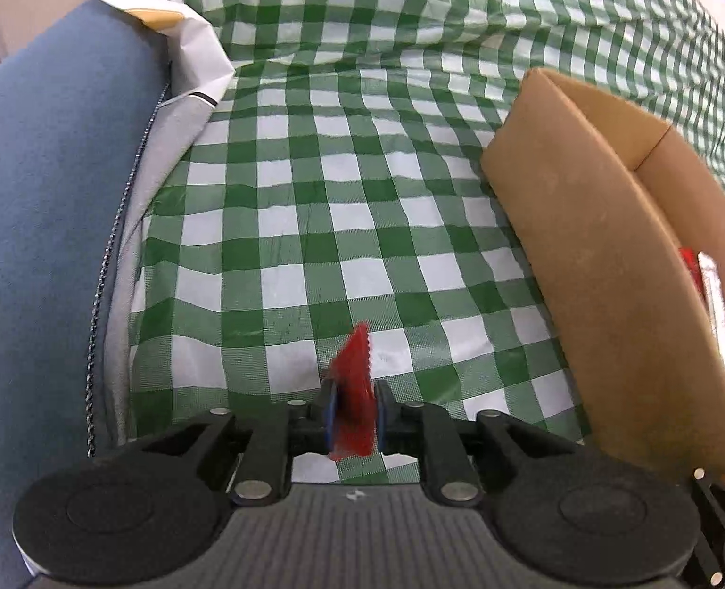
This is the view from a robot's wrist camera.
**Which one is more distant from the lens: the spot at pixel (527,344) or the spot at pixel (144,259)? Answer in JSON.**
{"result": "spot at pixel (527,344)"}

**What's the distance to the spot at pixel (558,196) from the camera position, in m? A rough figure will do. Answer in JSON.**
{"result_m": 0.24}

**The spot at pixel (108,331) closer than the spot at pixel (625,123)? Answer in JSON.**
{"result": true}

**Not the pixel distance, the real one: how far is the spot at pixel (144,259) from the spot at pixel (625,123), in m? A rough figure will do. Answer in JSON.**
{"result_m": 0.50}

**What distance is there between the spot at pixel (210,63) and the spot at pixel (558,196), in m? A rough figure will do. Answer in JSON.**
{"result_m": 0.33}

**What's the camera depth reading for the spot at pixel (210,63), in m? A rough figure will do. Answer in JSON.**
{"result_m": 0.26}

**Looking at this photo, what's the depth of the spot at pixel (288,149), in m? A rough figure will do. Answer in JSON.**
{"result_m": 0.30}

